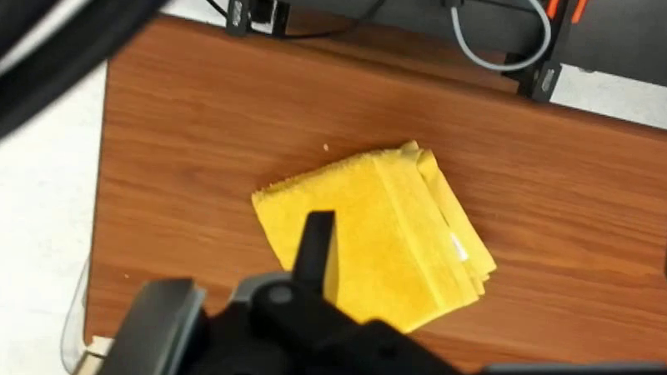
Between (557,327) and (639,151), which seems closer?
(639,151)

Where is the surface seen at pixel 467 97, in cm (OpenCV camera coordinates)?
(11.4, -7.7, 50.8)

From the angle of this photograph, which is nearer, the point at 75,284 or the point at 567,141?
the point at 567,141

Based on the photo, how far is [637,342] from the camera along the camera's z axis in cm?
59.3

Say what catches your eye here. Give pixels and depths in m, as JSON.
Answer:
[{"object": "table", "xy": [574, 193], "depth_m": 0.533}, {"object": "towel", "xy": [382, 234], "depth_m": 0.529}]

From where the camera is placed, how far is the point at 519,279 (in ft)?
1.880

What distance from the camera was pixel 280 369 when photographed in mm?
113

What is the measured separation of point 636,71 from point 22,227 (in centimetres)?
138.7

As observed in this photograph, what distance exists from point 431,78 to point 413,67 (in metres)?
0.046

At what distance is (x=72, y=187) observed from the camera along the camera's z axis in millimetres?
1439

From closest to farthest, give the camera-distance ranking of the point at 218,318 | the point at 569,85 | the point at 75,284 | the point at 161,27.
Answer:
the point at 218,318 → the point at 161,27 → the point at 569,85 → the point at 75,284

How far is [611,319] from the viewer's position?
0.584m

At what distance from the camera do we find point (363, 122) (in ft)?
1.724

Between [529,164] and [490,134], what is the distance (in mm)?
45

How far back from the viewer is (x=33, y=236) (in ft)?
4.915

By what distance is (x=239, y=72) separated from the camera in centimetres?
52.0

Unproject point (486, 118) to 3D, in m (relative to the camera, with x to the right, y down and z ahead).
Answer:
(0.131, -0.059, 0.513)

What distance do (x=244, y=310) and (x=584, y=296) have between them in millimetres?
533
